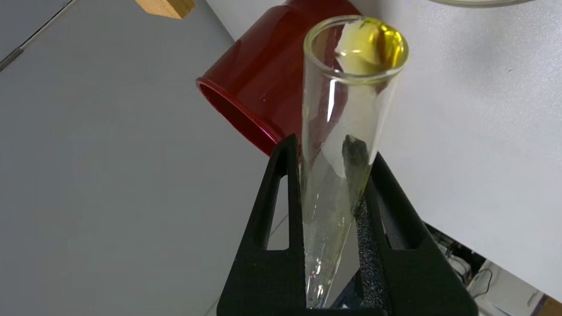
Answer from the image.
<question>How far away from the viewer does the dark red cup at pixel (263, 87) sit? Reply in plain English.</question>
<answer>About 17.7cm.</answer>
<question>How far away from the viewer does pixel (561, 96) sit? Reply in plain English.</question>
<answer>About 13.9cm.</answer>
<question>How far away from the viewer does pixel (394, 113) sit? Reply in plain English.</question>
<answer>About 26.1cm.</answer>
<question>How far away from the viewer does pixel (59, 224) sit? Reply in plain English.</question>
<answer>About 36.2cm.</answer>
<question>How far away from the viewer does pixel (281, 272) sit? Reply in plain English.</question>
<answer>About 7.6cm.</answer>
<question>How far away from the viewer does pixel (118, 49) sit? Reply in plain English.</question>
<answer>About 32.8cm.</answer>
<question>Let me know how far beyond pixel (123, 19) pixel (164, 285) sits along the viewing direction. Reply in plain English.</question>
<answer>That's about 16.8cm.</answer>
